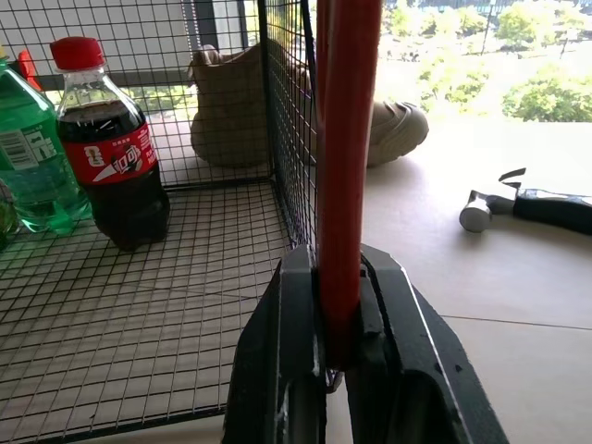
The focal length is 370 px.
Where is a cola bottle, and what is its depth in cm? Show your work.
Location: (108, 148)
Edges: (65, 38), (149, 242)
Size in the image = √((149 - 65)² + (242 - 38)²) = 221 px
True size ≈ 15.8 cm
Depth = focal length × true size / size in the image = 370 × 15.8 / 221 = 26.5 cm
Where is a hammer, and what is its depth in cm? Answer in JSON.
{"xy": [536, 208], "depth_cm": 32.1}
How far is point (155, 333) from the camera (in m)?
0.235
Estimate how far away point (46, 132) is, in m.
0.284
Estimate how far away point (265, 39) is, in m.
0.332
